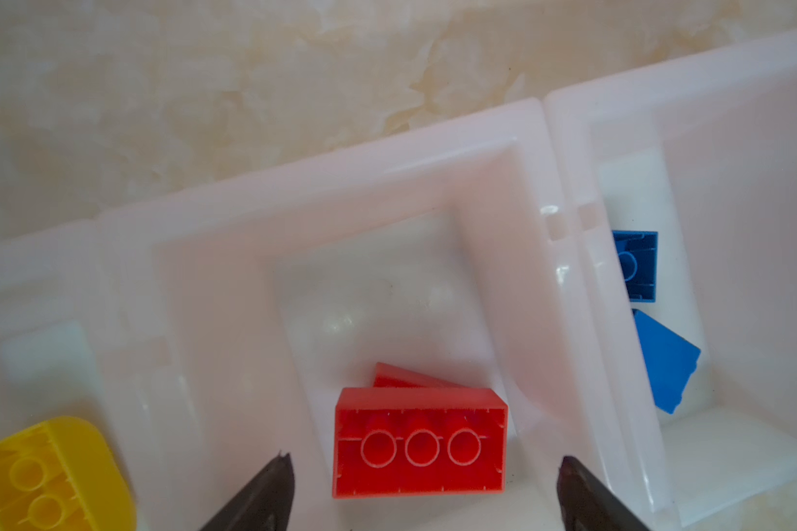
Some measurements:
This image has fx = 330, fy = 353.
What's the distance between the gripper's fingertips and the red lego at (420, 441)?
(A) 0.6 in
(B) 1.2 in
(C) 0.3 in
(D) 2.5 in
B
